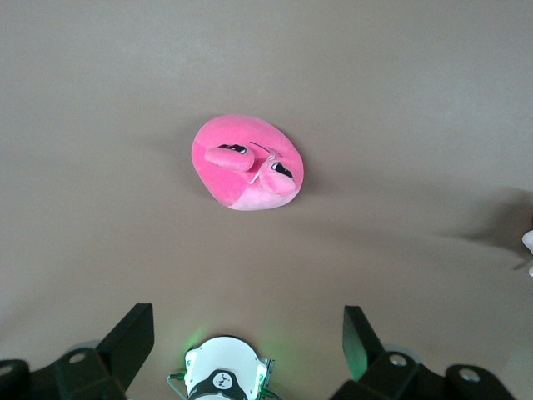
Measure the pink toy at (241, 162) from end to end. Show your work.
Actual size ≈ 17.7 cm
Opposite edges: (192, 162), (301, 162)
Apparent size = 301 - 192 = 109 px
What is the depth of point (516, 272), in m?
0.633
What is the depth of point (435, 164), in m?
0.584
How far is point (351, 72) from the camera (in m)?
0.548
